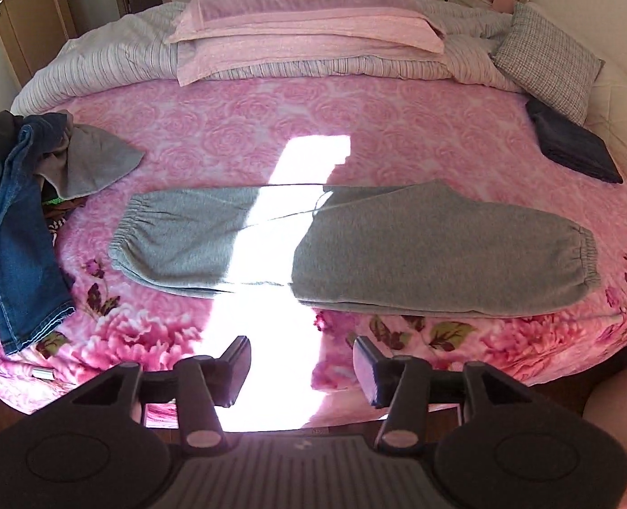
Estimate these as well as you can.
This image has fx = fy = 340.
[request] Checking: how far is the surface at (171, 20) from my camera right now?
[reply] about 86.2 centimeters
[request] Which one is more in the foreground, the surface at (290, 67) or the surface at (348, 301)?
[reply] the surface at (348, 301)
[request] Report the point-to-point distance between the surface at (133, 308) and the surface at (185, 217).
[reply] about 18.7 centimeters
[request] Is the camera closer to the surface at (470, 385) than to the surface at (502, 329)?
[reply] yes
